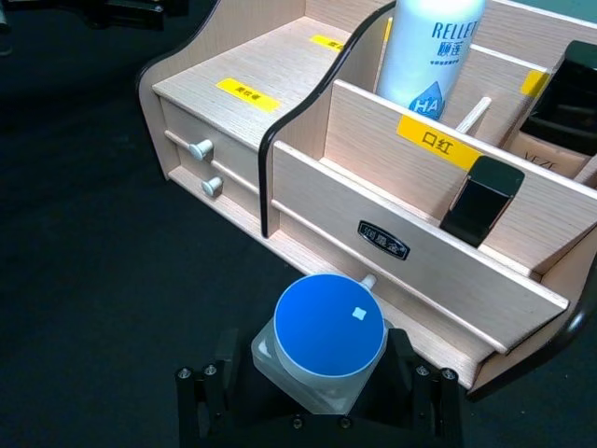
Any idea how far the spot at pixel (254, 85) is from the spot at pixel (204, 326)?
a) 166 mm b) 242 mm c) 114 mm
a)
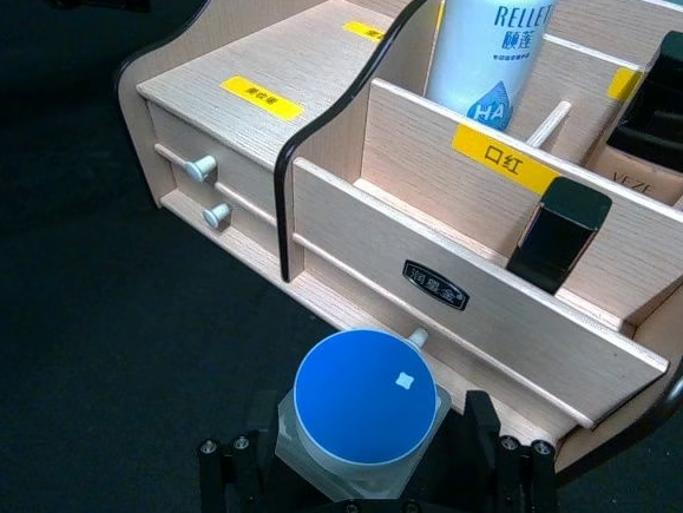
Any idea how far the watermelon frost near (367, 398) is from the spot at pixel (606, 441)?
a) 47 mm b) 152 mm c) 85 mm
c)
